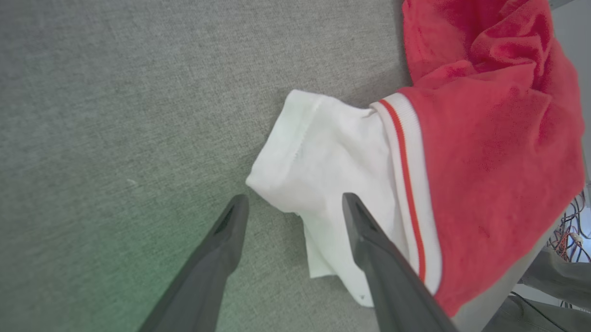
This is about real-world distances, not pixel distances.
The Euclidean distance from pixel (277, 86) to pixel (206, 193) measures 67 millimeters.
From the viewpoint of this photo, pixel (114, 75) is 103 millimeters away.
The photo places pixel (206, 193) at a depth of 114 millimeters.
Along the camera's viewing axis, pixel (88, 216) is 97 millimeters out.
Relative to the camera, pixel (201, 134) sits at a depth of 114 millimeters.
Measured from the camera, pixel (244, 133) is 122 millimeters away.
A straight line from pixel (88, 216) to pixel (244, 133) would be 75 millimeters long.
